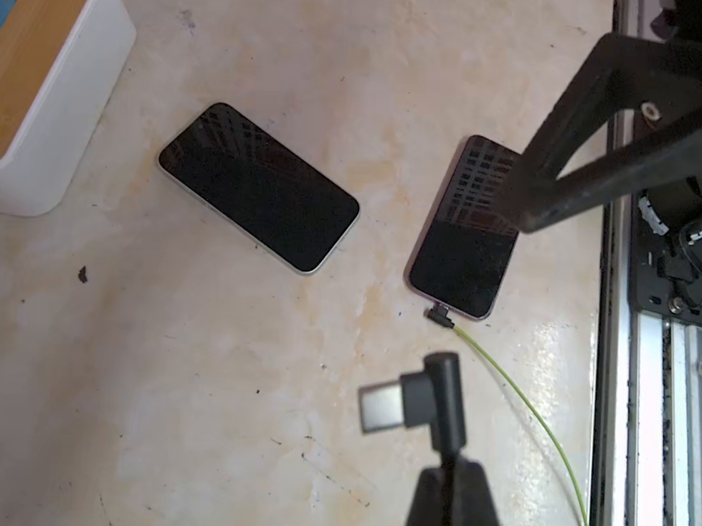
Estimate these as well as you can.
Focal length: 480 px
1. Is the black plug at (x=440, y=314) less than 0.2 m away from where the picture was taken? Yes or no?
No.
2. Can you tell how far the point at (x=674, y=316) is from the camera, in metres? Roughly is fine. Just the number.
0.36
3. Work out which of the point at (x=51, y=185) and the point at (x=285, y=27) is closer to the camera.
point at (x=51, y=185)
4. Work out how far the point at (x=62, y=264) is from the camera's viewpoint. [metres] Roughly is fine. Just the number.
0.38
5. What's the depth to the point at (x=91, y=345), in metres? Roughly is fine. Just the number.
0.37
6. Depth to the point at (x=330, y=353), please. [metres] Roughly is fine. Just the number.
0.36
